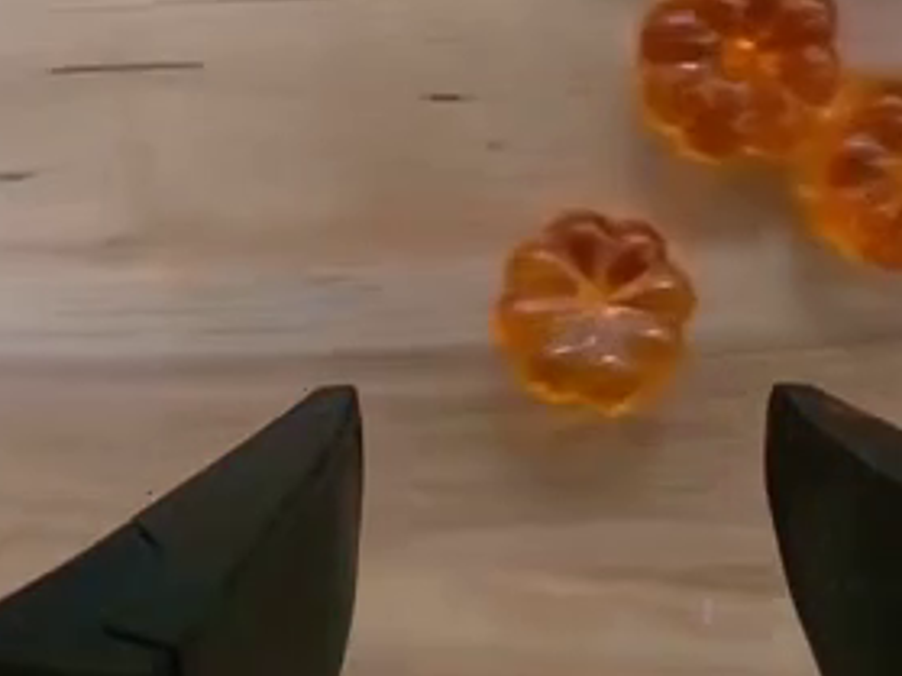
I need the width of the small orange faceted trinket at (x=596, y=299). Roughly 0.021 metres
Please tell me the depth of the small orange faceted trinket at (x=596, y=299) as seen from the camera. Roughly 0.121 metres
